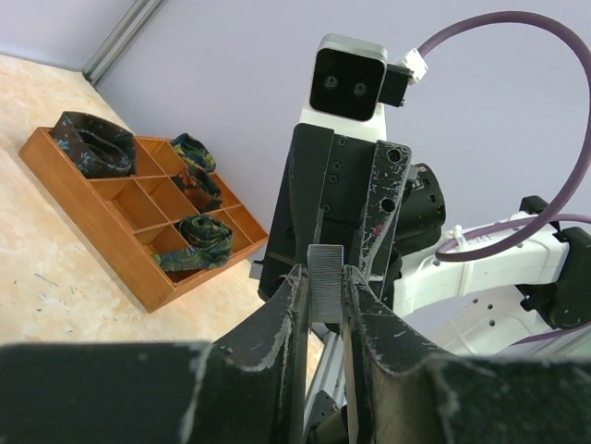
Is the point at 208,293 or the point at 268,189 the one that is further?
the point at 268,189

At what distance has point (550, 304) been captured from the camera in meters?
0.387

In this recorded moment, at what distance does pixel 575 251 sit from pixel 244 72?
0.651 m

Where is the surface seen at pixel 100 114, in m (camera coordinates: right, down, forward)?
(-0.348, -0.193, 0.737)

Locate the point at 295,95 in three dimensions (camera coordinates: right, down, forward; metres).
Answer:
(0.000, -0.244, 0.774)

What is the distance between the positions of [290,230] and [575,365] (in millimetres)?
194

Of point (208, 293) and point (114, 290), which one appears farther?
point (208, 293)

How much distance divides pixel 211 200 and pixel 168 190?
0.068m

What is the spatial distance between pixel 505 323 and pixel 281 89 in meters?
0.576

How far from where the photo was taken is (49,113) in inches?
24.67

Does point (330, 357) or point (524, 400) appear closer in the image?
point (524, 400)

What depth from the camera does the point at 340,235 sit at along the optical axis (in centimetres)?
22.8

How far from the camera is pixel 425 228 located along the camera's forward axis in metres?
0.315

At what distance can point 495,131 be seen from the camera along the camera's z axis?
699 millimetres

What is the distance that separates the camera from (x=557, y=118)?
670 millimetres

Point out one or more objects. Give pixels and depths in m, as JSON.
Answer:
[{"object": "grey staple strip", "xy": [326, 264], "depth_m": 0.142}]

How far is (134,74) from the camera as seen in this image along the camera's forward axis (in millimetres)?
843

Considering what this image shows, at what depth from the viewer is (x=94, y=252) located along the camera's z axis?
500mm
